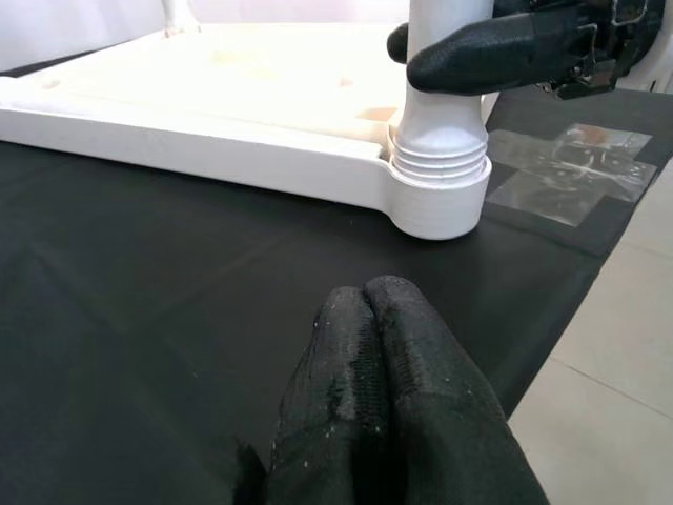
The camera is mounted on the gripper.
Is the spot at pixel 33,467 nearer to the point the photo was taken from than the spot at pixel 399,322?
No.
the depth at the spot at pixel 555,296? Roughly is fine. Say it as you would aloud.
Twenty-one centimetres.
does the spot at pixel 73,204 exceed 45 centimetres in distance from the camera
No.
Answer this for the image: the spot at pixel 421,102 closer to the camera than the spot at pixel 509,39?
No.
